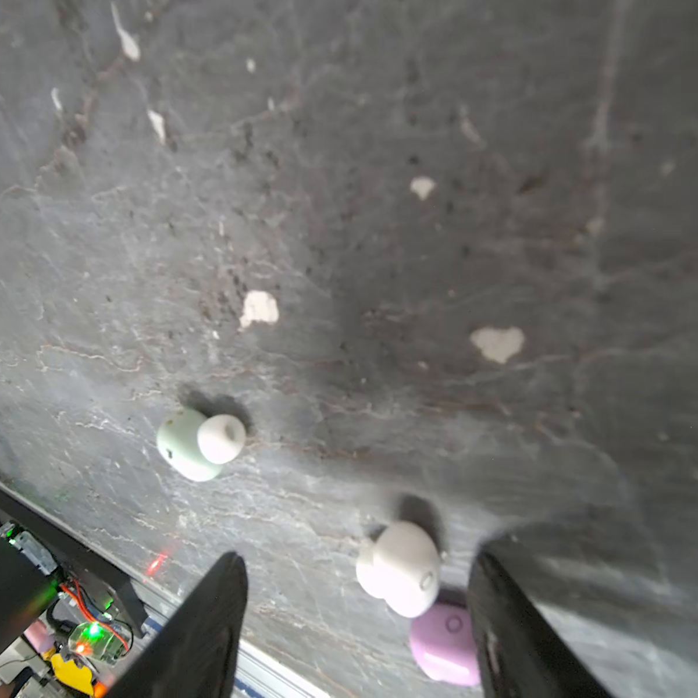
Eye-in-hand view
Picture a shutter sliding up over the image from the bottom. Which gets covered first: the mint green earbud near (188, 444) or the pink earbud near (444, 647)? The pink earbud
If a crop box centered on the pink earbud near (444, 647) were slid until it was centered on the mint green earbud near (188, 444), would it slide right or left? Left
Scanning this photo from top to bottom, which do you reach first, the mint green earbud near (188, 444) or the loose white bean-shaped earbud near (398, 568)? The mint green earbud
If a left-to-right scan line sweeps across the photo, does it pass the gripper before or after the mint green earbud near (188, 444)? After
